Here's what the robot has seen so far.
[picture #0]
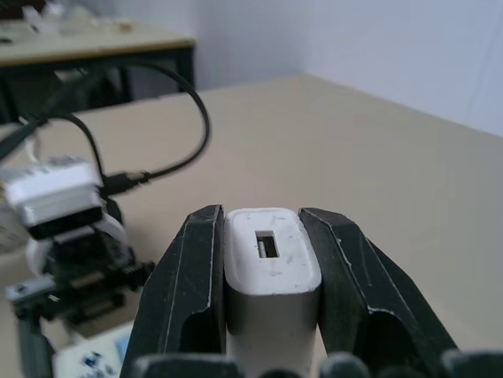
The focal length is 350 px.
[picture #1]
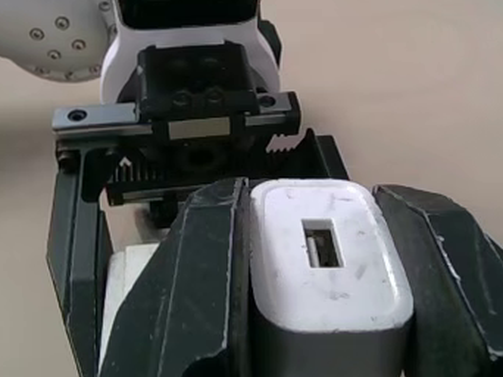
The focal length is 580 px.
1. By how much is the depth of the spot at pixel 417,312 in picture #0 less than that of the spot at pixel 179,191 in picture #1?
0.121 metres
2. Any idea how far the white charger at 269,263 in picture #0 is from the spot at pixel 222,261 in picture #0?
approximately 0.012 metres
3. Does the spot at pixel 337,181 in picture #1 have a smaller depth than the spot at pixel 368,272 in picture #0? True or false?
false
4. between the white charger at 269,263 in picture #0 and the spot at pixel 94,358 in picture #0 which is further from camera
the spot at pixel 94,358 in picture #0
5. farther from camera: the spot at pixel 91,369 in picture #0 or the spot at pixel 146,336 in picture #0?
the spot at pixel 91,369 in picture #0
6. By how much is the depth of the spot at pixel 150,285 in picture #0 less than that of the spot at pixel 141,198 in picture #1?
0.118 metres
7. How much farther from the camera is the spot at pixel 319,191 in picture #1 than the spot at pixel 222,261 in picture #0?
0.024 metres
